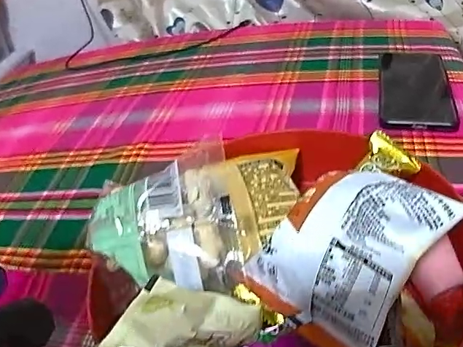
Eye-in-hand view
Can you confirm whether the orange-and-white packet is wider than 10 centimetres? -> nope
Is it left or right that the dark phone needs to move in order to be horizontally centred in the image? -> left
Toward which side of the frame must the orange-and-white packet be moved to get to the dark phone? Say left or right. -> right
